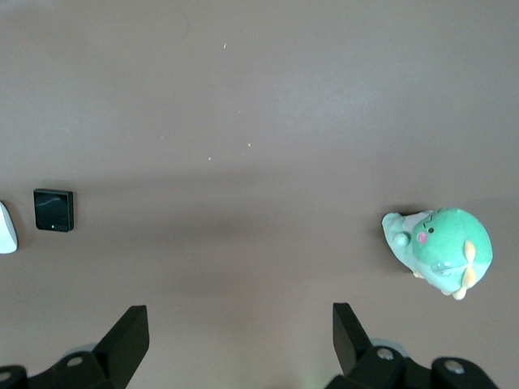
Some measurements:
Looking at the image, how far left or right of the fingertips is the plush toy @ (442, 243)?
right: 26.8 centimetres
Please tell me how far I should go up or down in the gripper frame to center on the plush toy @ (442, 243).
down: 3.9 centimetres
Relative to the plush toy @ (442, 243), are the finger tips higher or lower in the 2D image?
lower
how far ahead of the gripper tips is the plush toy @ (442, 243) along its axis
about 26.9 centimetres
